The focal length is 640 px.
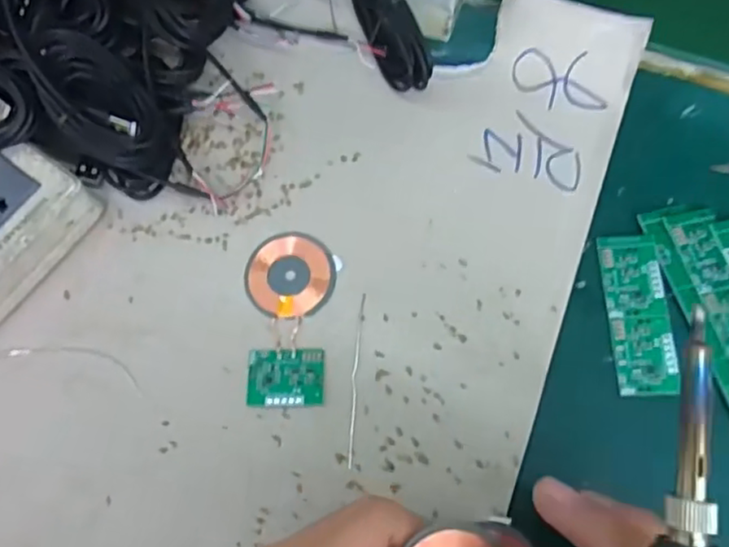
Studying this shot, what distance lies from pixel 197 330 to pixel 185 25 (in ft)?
0.49

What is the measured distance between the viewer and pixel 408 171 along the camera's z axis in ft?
1.04

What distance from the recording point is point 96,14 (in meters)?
0.31

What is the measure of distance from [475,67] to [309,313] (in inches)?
6.19

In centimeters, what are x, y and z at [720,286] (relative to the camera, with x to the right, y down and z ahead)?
(16.0, 0.6, 28.9)

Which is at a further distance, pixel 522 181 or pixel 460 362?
pixel 522 181

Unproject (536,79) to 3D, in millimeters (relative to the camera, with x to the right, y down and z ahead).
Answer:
(89, -100, 328)

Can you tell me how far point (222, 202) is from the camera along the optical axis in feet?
1.02

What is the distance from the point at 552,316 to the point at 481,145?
0.305ft

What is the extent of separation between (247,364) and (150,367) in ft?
0.15

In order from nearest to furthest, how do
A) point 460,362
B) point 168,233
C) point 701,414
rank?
point 701,414 → point 460,362 → point 168,233

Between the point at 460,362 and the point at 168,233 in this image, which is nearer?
the point at 460,362

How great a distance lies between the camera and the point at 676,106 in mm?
324

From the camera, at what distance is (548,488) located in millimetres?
213

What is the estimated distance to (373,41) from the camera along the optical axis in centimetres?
33.1

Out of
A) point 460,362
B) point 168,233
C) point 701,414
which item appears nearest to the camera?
point 701,414

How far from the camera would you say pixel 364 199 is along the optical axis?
31.2 cm

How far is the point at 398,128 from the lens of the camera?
325 mm

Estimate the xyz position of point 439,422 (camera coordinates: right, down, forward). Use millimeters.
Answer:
(32, 63, 275)

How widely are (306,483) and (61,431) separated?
0.11 meters

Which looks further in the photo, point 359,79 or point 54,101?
point 359,79

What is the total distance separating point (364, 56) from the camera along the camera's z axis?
33.0 cm

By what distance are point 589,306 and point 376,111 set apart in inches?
5.59
